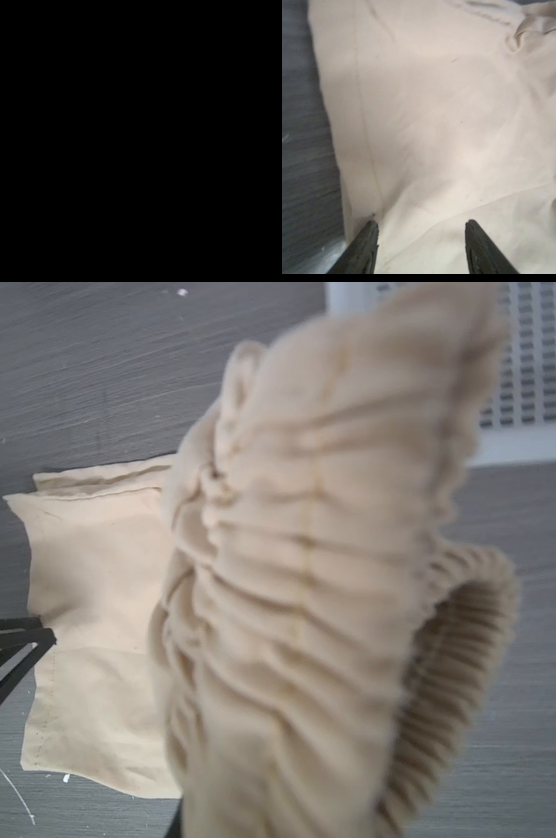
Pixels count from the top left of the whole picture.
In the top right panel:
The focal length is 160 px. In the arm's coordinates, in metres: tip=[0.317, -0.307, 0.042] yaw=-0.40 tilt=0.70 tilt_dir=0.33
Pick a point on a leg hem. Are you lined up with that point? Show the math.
Leg hem: at (355, 112)
Going straight down, the gripper lands at: (400, 215)
Error right in the picture ≈ -0.029 m
Error up in the picture ≈ 0.066 m
Picture right, in the arm's axes = (cos(yaw), sin(yaw)) = (cos(-0.40), sin(-0.40)) = (0.921, -0.389)
Picture up, in the arm's axes = (-sin(yaw), cos(yaw)) = (0.389, 0.921)
Move = error right × picture right + error up × picture up = -0.029 × (0.921, -0.389) + 0.066 × (0.389, 0.921) = (-0.001, 0.072) m
Goal = tip + move = (0.317, -0.307) + (-0.001, 0.072) = (0.316, -0.235) m
Length of the move = √((-0.001)² + 0.072²) = 0.072 m
Lined up (within 0.02 m)? 0.072 ≥ 0.02, so no
